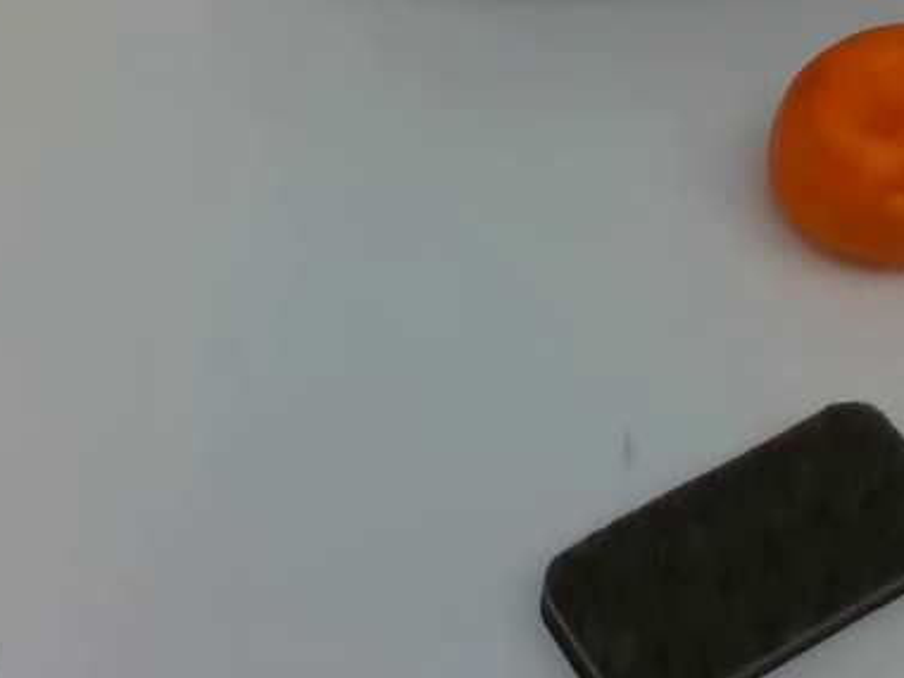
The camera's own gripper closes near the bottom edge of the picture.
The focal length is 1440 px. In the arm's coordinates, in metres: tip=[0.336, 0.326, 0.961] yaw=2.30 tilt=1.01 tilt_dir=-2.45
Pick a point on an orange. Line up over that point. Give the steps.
Orange: pixel (902, 139)
Going straight down, the gripper lands: below the image
Gap right in the image ≈ 0.147 m
Gap up in the image ≈ 0.232 m
Image right, in the arm's axes = (cos(yaw), sin(yaw)) = (cos(2.30), sin(2.30)) = (-0.666, 0.746)
Image up, in the arm's axes = (-sin(yaw), cos(yaw)) = (-0.746, -0.666)
Move = gap right × image right + gap up × image up = 0.147 × (-0.666, 0.746) + 0.232 × (-0.746, -0.666) = (-0.271, -0.045) m
Goal = tip + move = (0.336, 0.326) + (-0.271, -0.045) = (0.065, 0.281) m
Length of the move = √((-0.271)² + (-0.045)²) = 0.275 m
Lined up before the move (within 0.02 m)? 0.275 ≥ 0.02, so no
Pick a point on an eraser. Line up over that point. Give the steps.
Eraser: pixel (757, 562)
Going straight down, the gripper lands: below the image
Gap right in the image ≈ 0.096 m
Gap up in the image ≈ 0.112 m
Image right, in the arm's axes = (cos(yaw), sin(yaw)) = (cos(2.30), sin(2.30)) = (-0.666, 0.746)
Image up, in the arm's axes = (-sin(yaw), cos(yaw)) = (-0.746, -0.666)
Move = gap right × image right + gap up × image up = 0.096 × (-0.666, 0.746) + 0.112 × (-0.746, -0.666) = (-0.147, -0.003) m
Goal = tip + move = (0.336, 0.326) + (-0.147, -0.003) = (0.189, 0.323) m
Length of the move = √((-0.147)² + (-0.003)²) = 0.147 m
Lined up before the move (within 0.02 m)? 0.147 ≥ 0.02, so no
